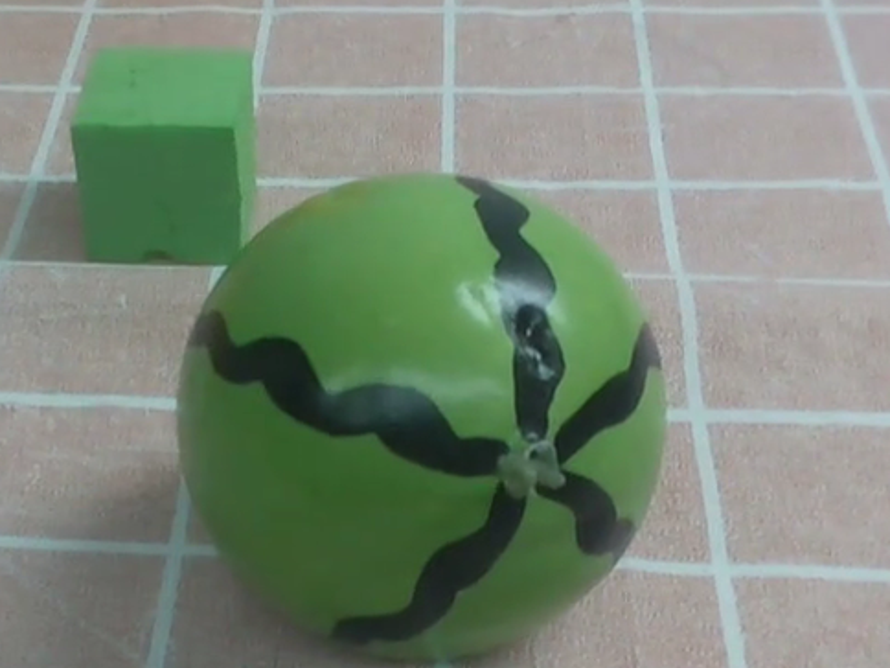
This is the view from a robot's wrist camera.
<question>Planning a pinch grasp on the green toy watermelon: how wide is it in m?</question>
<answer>0.072</answer>
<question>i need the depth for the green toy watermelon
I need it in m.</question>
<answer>0.228</answer>
